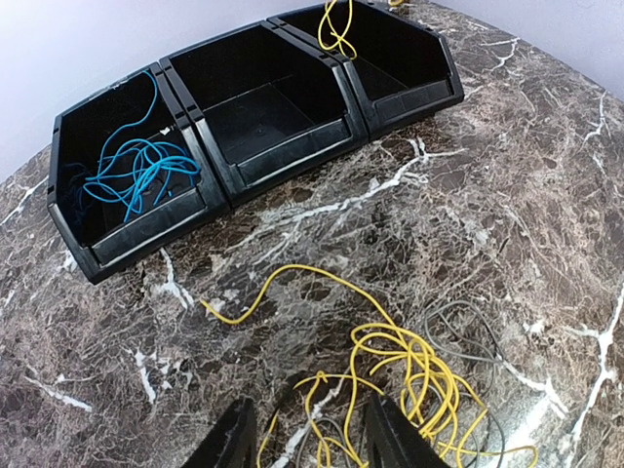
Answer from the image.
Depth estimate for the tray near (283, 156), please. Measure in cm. 23.9 centimeters
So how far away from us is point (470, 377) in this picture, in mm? 177 millimeters
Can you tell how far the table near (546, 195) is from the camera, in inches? 9.6 inches
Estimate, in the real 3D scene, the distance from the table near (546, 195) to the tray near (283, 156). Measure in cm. 23.3 centimeters
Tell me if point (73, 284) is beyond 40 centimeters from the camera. Nope
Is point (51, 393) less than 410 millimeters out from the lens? Yep
